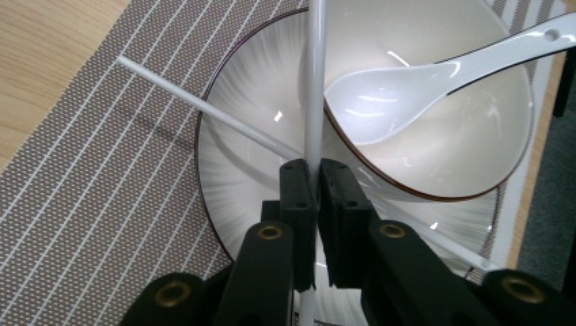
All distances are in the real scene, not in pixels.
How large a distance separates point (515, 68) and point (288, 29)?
12.0 cm

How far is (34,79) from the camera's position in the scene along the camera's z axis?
0.16m

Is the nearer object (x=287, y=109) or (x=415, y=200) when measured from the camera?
(x=415, y=200)

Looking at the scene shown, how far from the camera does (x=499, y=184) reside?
0.13 meters

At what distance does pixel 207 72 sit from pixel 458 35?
0.472 feet

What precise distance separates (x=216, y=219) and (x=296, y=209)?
0.257ft

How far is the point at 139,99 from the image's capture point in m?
0.17

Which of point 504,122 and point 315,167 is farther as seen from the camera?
point 504,122

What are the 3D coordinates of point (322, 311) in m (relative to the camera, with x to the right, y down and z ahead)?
(0.018, 0.075, 0.150)

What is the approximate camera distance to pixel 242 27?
19.4cm

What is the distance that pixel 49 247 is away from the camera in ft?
0.48

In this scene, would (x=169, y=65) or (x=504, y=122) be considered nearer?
(x=504, y=122)

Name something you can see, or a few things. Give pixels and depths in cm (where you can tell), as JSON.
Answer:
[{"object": "thin white chopstick", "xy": [314, 82]}, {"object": "plate", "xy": [231, 177], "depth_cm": 16.2}, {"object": "white ceramic spoon", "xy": [401, 93], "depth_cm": 16.2}]

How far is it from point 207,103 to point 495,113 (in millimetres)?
150

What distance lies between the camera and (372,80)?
165mm

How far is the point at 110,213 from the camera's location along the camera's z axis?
0.514 ft

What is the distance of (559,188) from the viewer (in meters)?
1.07

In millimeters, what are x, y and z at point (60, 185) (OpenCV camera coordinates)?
(-119, 11, 153)
